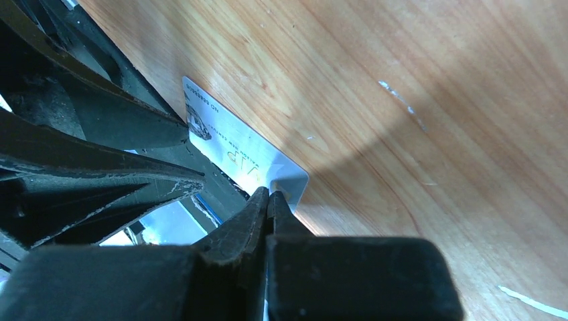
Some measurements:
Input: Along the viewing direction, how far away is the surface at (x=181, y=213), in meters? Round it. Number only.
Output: 0.31
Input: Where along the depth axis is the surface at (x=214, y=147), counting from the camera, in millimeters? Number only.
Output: 171
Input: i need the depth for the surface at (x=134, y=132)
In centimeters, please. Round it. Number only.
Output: 16
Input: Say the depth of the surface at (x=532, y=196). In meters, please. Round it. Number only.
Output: 0.07
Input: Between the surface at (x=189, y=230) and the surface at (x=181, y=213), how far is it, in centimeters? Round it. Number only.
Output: 3
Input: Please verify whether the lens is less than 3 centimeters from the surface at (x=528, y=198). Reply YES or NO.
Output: NO
